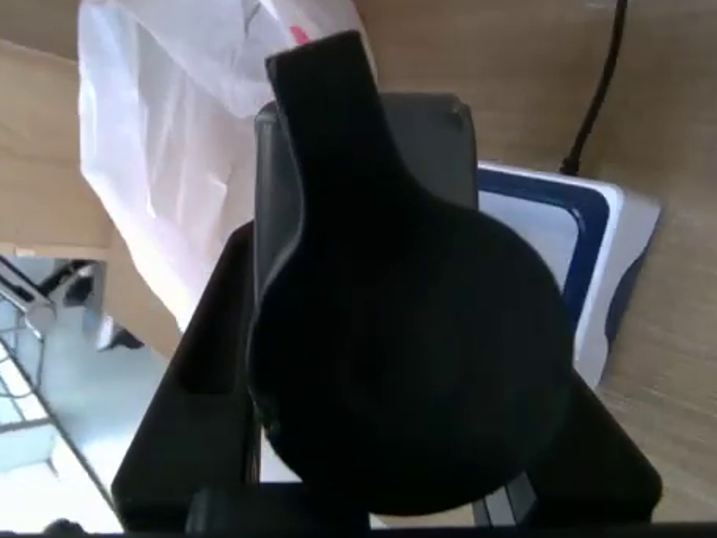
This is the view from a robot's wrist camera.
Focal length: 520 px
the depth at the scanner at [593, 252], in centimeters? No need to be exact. Somewhere near 25 cm.
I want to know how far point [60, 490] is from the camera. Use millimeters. Close to 2267 mm.
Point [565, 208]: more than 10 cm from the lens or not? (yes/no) Yes
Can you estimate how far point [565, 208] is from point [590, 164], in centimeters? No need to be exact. Roughly 6 cm.
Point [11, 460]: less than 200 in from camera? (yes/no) Yes
